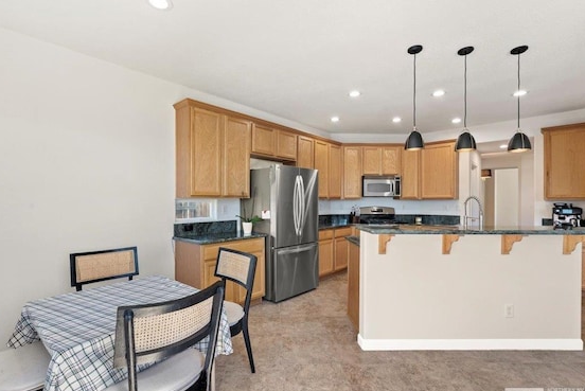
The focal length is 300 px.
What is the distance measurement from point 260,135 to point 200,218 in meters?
1.37

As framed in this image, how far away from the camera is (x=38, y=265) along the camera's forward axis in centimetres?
241

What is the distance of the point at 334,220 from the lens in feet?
19.6

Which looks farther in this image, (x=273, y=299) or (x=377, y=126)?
(x=377, y=126)

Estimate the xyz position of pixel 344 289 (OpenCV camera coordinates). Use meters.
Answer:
(0.76, 1.38, 4.48)

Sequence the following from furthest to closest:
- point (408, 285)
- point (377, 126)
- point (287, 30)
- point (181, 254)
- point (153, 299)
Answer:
point (377, 126)
point (181, 254)
point (408, 285)
point (287, 30)
point (153, 299)

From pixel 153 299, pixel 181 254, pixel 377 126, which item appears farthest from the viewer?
pixel 377 126

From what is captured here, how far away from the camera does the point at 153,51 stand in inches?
103

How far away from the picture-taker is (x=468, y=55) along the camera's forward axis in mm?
2752

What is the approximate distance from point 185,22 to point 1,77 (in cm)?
153

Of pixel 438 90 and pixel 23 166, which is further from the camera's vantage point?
pixel 438 90

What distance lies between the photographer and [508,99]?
3.96m

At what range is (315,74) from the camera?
3148mm

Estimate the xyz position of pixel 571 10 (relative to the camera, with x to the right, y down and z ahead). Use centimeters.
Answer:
(185, -123, 210)

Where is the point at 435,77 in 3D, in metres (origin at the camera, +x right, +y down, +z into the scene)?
(1.49, -1.24, 3.25)

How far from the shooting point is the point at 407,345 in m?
2.71

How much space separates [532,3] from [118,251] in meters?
3.44

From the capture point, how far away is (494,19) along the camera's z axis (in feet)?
7.20

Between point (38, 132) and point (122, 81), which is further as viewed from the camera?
point (122, 81)

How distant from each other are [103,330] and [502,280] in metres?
3.05

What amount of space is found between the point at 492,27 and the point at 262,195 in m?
2.78

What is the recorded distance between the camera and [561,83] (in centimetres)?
346

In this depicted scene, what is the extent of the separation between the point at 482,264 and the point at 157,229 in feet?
10.5
